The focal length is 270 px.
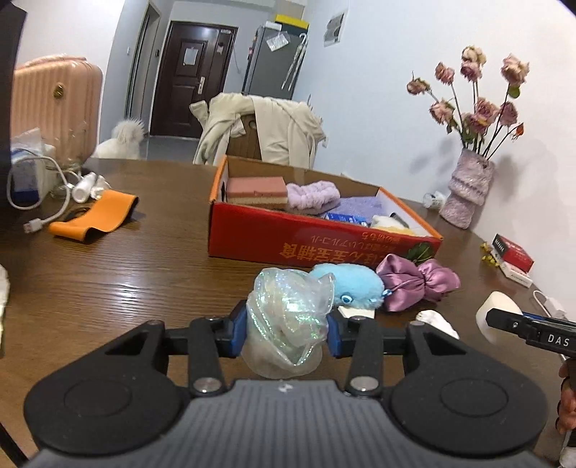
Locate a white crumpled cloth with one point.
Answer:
(436,322)

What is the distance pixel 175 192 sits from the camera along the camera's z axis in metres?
0.45

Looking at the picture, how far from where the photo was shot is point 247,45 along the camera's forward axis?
3583 mm

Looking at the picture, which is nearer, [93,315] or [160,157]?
[93,315]

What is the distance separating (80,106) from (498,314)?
68.1 cm

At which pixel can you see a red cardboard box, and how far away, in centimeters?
(310, 241), 31.7 centimeters

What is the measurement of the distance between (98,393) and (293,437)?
4.8cm

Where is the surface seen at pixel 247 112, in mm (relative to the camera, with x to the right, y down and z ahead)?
(-171, -551, 1064)

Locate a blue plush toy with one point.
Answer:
(351,286)

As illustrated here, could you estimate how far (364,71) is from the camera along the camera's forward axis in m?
1.43

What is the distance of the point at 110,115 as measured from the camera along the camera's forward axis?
2197mm

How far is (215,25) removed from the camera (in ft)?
10.68

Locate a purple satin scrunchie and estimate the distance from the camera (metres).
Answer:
(418, 286), 0.292 metres

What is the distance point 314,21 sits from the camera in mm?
2243

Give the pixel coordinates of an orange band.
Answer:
(95, 218)

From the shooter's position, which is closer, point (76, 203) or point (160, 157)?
point (76, 203)

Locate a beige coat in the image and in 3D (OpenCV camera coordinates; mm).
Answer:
(263, 130), at (-103, -475, 1093)

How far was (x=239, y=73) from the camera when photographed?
151.45 inches

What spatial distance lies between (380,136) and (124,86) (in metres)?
2.92

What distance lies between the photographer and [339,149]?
172.3cm

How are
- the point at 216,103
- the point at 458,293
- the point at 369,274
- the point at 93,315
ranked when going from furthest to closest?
the point at 216,103 > the point at 458,293 > the point at 369,274 > the point at 93,315

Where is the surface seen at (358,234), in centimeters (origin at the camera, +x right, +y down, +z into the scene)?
(8.7, -0.6, 32.1)

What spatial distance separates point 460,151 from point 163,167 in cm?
96.9
